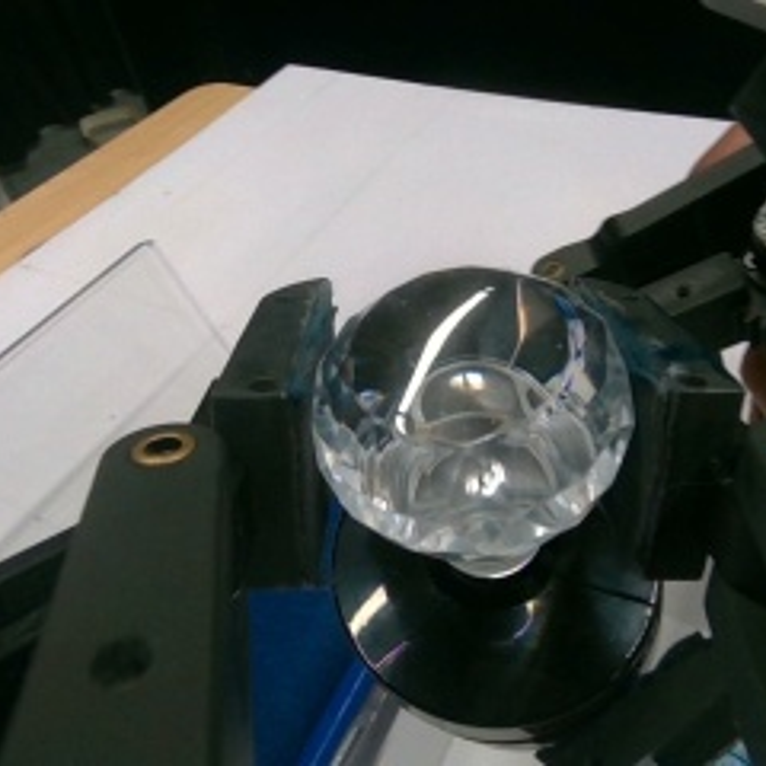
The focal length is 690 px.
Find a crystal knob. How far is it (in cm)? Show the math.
Pixel: (473, 419)
Edge pixels: (326, 351), (615, 472)
Size in the image = √((615 − 326)² + (472 − 351)²) = 313 px
Physical size ≈ 4.1 cm
Depth = focal length × physical size / size in the image = 690 × 4.1 / 313 = 9.0 cm
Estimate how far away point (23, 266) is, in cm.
38.7
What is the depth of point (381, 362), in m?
0.09
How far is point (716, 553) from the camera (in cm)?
8.5
